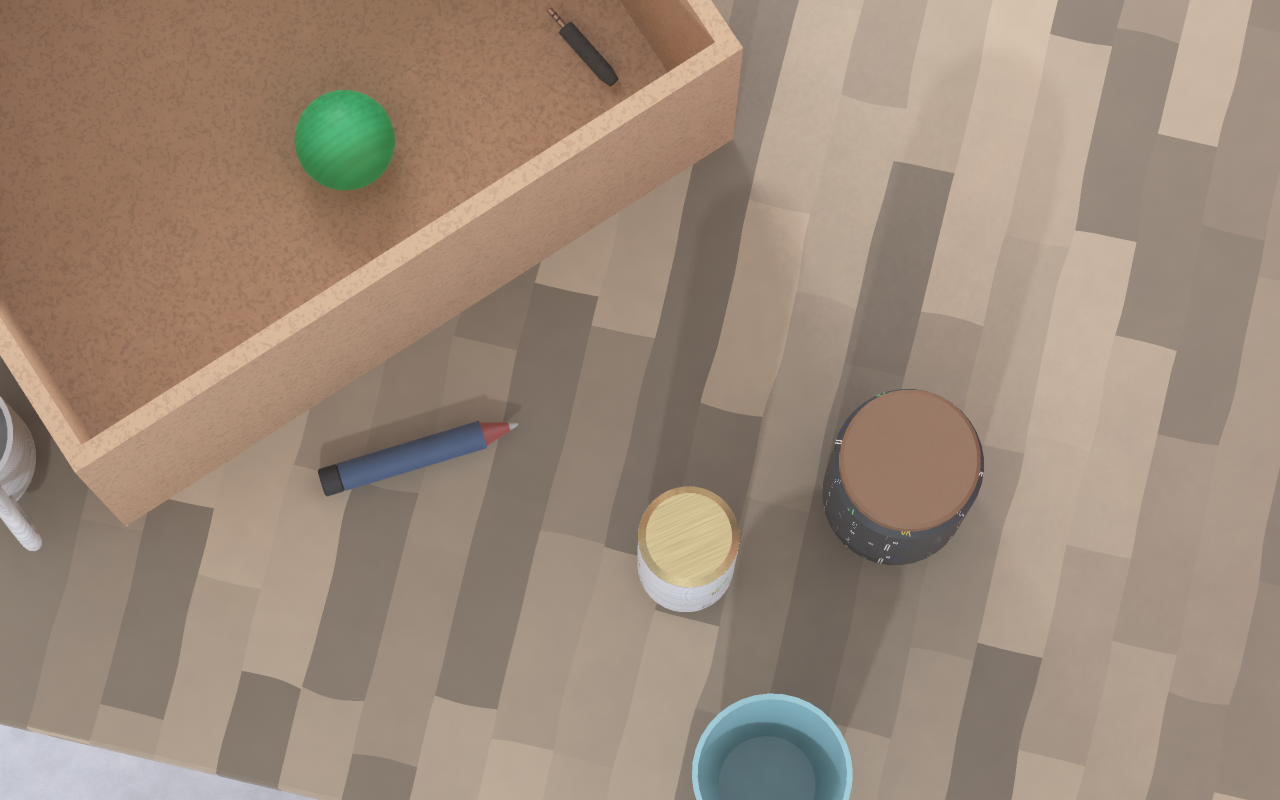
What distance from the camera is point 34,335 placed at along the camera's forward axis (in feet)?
7.904

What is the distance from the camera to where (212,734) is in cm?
237.9

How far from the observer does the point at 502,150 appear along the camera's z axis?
2.426m

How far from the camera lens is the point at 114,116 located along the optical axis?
2428mm

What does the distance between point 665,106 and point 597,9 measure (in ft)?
0.728

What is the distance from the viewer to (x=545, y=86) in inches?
95.72

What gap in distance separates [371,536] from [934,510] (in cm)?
33.3

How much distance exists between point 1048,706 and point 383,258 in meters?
0.466

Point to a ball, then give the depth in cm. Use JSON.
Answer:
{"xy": [344, 140], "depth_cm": 237.1}

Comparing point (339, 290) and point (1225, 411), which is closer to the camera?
point (339, 290)

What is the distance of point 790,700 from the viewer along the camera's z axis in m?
2.288

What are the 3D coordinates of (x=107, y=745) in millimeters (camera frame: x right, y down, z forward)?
(-291, 189, 2379)

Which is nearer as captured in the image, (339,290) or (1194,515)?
(339,290)

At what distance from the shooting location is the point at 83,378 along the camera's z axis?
2.406 m

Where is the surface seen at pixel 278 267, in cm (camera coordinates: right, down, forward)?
(-20.1, -7.4, 241.5)

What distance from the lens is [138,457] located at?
2.240 meters

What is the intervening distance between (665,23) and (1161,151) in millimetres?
301

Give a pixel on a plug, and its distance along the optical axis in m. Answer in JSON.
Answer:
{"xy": [585, 50], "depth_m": 2.425}
